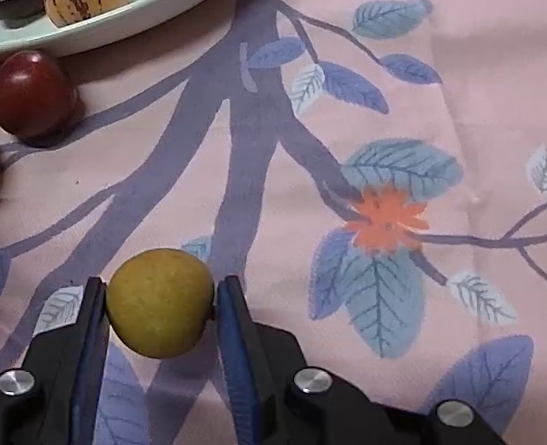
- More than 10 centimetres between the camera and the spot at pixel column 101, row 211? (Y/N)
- Y
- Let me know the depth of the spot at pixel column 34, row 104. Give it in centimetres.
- around 17.5 centimetres
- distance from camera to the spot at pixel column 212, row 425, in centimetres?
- around 13.3 centimetres
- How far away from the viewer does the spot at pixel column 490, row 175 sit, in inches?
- around 6.2 inches
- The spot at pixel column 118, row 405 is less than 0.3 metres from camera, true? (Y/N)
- Y
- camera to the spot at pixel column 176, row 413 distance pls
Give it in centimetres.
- around 13.5 centimetres
